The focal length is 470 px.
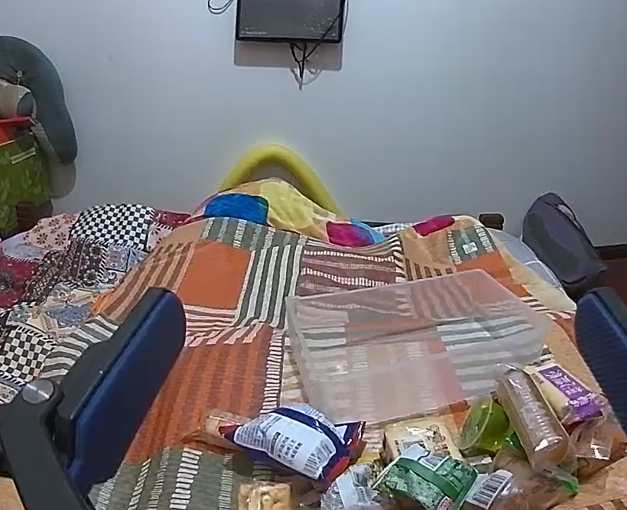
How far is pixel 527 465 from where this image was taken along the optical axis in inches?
12.38

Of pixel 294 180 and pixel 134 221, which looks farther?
pixel 294 180

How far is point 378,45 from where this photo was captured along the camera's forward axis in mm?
1646

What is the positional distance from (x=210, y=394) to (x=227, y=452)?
0.089 m

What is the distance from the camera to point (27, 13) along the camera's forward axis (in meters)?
1.555

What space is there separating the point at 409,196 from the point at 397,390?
150.1 cm

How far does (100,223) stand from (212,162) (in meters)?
0.708

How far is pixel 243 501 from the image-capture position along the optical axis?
0.344m

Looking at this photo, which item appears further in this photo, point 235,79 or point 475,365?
point 235,79

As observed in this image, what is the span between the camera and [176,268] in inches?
34.10

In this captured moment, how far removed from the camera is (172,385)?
53.1 centimetres

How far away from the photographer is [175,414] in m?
0.471

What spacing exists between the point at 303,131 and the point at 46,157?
3.721 ft

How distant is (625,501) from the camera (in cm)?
29.0

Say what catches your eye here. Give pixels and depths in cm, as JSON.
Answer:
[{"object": "patchwork bedspread", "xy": [221, 275], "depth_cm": 86.5}]

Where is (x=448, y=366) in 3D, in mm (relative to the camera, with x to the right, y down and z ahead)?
(150, 133, 517)

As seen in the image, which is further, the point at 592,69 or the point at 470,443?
the point at 592,69

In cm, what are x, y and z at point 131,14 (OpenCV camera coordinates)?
(-75.4, -89.5, 158.5)
